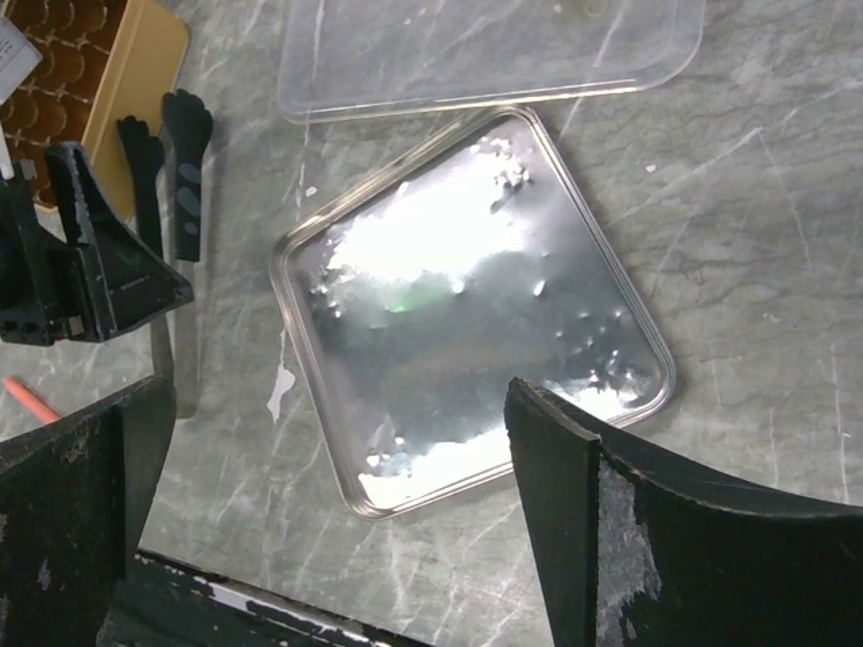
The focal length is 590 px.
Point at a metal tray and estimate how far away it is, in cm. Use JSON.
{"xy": [467, 309], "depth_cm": 32.0}
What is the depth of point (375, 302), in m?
0.349
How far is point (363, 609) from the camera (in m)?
0.326
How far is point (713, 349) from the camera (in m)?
0.260
